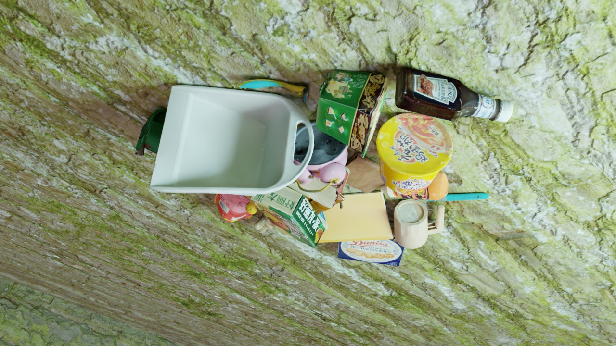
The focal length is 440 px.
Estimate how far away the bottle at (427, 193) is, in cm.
98.2
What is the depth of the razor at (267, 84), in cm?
82.5
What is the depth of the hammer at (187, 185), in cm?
103.7
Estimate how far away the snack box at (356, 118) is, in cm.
78.9
